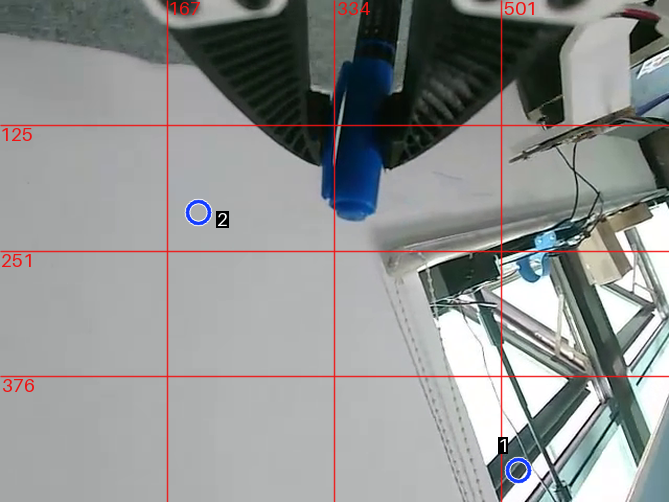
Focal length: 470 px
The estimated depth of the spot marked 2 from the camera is 446 millimetres.
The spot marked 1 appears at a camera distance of 947 millimetres.
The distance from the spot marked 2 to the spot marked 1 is 857 millimetres.
